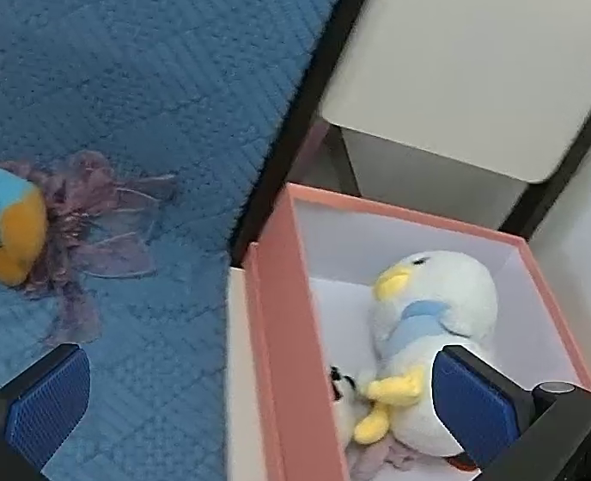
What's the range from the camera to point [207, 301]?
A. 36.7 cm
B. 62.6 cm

B

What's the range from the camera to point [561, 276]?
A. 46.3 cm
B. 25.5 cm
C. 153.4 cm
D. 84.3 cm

D

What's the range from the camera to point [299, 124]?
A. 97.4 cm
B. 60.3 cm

B

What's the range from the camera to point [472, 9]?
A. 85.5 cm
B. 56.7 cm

B

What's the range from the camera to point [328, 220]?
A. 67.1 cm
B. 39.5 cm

A

